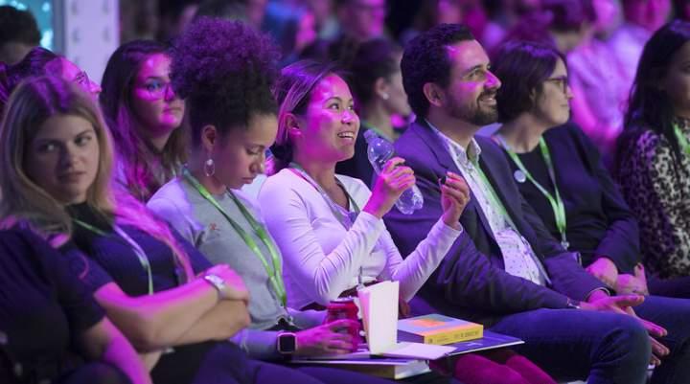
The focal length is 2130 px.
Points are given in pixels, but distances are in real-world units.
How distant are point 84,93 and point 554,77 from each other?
3688mm

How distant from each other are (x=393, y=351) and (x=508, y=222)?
1.95 metres

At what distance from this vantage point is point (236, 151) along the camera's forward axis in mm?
5637

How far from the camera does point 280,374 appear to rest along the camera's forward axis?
5199 millimetres

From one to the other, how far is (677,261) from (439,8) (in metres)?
6.01

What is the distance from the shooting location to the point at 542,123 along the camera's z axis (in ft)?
27.3

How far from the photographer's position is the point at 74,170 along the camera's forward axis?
4.84 meters

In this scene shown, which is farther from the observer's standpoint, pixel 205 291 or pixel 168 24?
pixel 168 24

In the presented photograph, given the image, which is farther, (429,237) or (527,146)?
(527,146)

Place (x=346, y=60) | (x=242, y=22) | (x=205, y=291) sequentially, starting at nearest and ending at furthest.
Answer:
1. (x=205, y=291)
2. (x=242, y=22)
3. (x=346, y=60)

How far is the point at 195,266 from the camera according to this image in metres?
5.26

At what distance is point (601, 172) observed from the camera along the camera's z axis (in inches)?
339

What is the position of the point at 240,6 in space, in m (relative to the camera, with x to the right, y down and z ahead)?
(-0.50, -0.89, 10.16)

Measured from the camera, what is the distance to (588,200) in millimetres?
8422

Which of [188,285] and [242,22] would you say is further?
[242,22]

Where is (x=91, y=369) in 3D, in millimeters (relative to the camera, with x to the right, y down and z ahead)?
(-531, 371, 4457)

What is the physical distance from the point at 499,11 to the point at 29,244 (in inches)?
438

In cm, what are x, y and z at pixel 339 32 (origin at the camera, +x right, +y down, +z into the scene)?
(-3, -105, 1395)

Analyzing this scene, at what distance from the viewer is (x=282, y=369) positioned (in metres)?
5.25

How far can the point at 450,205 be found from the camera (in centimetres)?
650

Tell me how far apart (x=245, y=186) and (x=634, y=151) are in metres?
2.12

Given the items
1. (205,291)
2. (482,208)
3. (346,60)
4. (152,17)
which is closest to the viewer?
(205,291)

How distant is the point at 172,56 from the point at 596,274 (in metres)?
2.74
